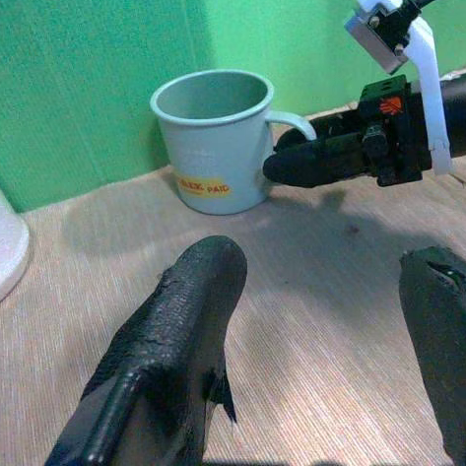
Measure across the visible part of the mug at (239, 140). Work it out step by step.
Physical size ≈ 11.0 cm
Edges: (215, 70), (260, 202)
Size in pixels = √((260 - 215)² + (202 - 70)²) = 139 px
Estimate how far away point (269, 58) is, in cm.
35.6
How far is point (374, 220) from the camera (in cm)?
29.4
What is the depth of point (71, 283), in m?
0.27
